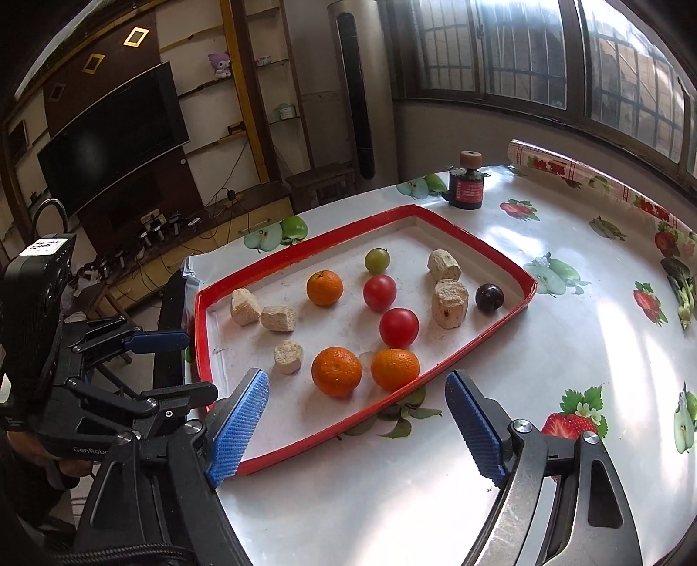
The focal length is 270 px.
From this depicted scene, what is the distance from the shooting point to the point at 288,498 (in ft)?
0.461

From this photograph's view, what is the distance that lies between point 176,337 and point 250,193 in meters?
1.931

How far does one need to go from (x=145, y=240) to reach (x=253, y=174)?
0.982 metres

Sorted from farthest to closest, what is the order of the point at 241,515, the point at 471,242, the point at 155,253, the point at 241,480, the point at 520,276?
the point at 155,253
the point at 471,242
the point at 520,276
the point at 241,480
the point at 241,515

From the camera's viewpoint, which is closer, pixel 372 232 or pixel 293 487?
pixel 293 487

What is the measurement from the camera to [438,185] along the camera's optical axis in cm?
42.5

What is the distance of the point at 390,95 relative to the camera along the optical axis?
152.1 centimetres

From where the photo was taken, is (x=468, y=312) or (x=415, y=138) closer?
(x=468, y=312)

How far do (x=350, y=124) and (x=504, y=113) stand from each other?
42.99 inches

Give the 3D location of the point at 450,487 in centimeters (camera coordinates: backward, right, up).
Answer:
(-13.5, 6.2, -12.2)

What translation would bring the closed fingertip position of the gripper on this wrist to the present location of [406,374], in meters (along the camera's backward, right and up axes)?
(-0.046, 0.033, -0.014)

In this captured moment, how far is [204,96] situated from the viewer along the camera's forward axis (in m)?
1.256

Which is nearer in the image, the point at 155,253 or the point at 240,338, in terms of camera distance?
the point at 240,338

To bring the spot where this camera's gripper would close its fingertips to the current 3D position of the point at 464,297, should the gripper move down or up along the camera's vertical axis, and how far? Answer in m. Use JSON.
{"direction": "up", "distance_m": 0.039}

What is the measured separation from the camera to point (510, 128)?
105.7cm

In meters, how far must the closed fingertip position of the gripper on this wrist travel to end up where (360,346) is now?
0.096

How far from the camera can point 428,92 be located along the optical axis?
58.43 inches

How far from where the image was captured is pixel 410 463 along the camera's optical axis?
5.98 inches

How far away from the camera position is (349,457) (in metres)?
0.161

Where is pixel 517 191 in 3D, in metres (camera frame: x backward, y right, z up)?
(-0.429, 0.319, 0.213)

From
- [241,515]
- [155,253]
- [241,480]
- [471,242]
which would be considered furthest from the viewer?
[155,253]

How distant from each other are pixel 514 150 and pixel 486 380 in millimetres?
516

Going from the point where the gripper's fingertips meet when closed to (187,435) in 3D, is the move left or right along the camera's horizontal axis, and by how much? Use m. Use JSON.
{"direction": "left", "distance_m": 0.055}

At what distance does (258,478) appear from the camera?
0.496 ft

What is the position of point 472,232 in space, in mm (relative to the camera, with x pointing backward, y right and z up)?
(-335, 160, 93)

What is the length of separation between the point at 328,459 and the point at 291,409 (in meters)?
0.049

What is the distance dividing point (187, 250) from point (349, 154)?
4.638 feet
